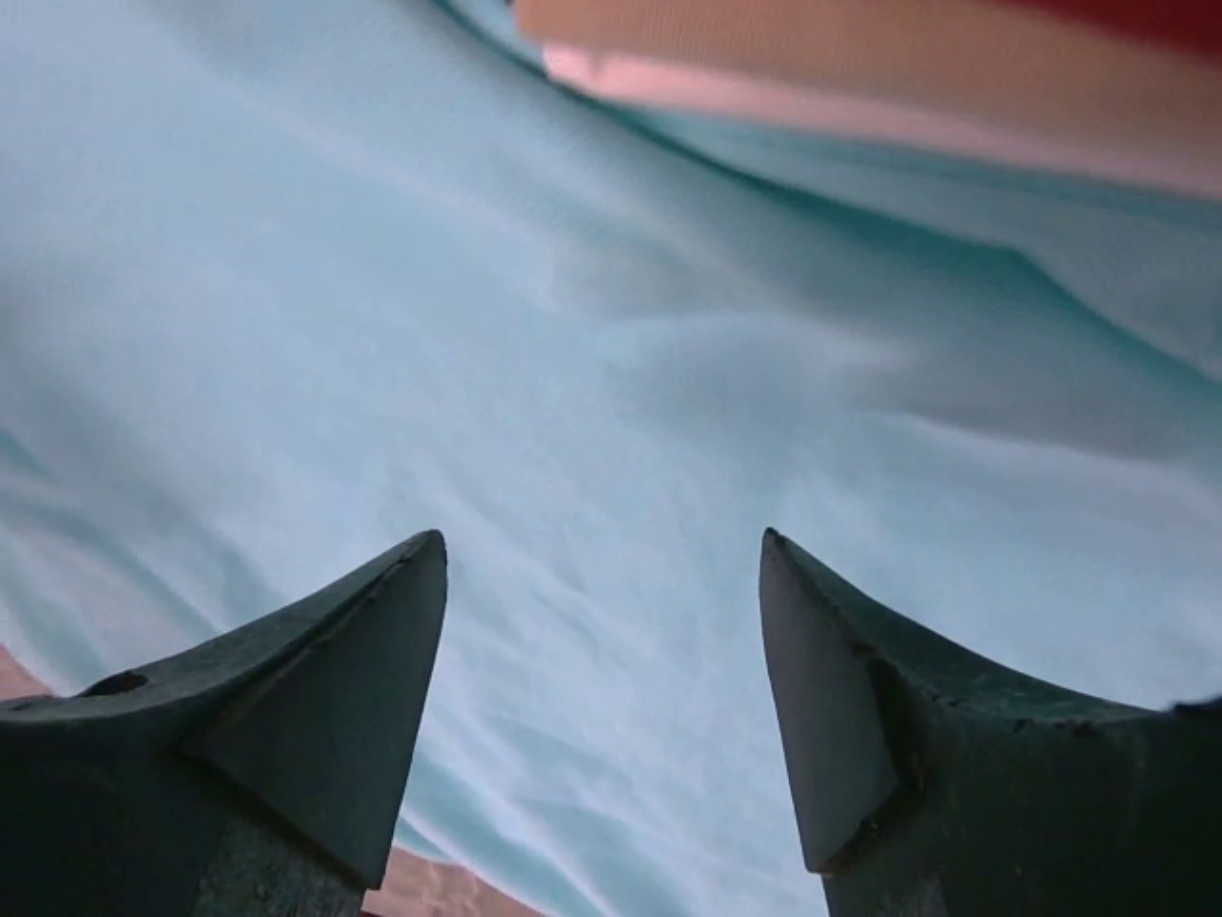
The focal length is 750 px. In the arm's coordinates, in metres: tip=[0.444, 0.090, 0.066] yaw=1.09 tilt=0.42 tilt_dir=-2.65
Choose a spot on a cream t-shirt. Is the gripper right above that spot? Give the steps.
Cream t-shirt: at (823, 81)
Where the gripper would land: (674, 420)
Gap right in the image ≈ 0.029 m
Gap up in the image ≈ 0.083 m
Image right, in the arm's axes = (cos(yaw), sin(yaw)) = (cos(1.09), sin(1.09)) = (0.462, 0.887)
Image up, in the arm's axes = (-sin(yaw), cos(yaw)) = (-0.887, 0.462)
Move = gap right · image right + gap up · image up = 0.029 · (0.462, 0.887) + 0.083 · (-0.887, 0.462) = (-0.060, 0.064) m
Goal = tip + move = (0.444, 0.090) + (-0.060, 0.064) = (0.384, 0.154) m
Length of the move = √((-0.060)² + 0.064²) = 0.088 m
Lined up (within 0.02 m)? 0.088 ≥ 0.02, so no
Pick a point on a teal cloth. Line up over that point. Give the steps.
Teal cloth: at (476, 289)
Where the gripper would land: (674, 420)
Gap right in the image ≈ -0.051 m
Gap up in the image ≈ 0.028 m
Image right, in the arm's axes = (cos(yaw), sin(yaw)) = (cos(1.09), sin(1.09)) = (0.462, 0.887)
Image up, in the arm's axes = (-sin(yaw), cos(yaw)) = (-0.887, 0.462)
Move = gap right · image right + gap up · image up = -0.051 · (0.462, 0.887) + 0.028 · (-0.887, 0.462) = (-0.048, -0.032) m
Goal = tip + move = (0.444, 0.090) + (-0.048, -0.032) = (0.396, 0.058) m
Length of the move = √((-0.048)² + (-0.032)²) = 0.058 m
Lined up before moving (within 0.02 m)? 0.058 ≥ 0.02, so no
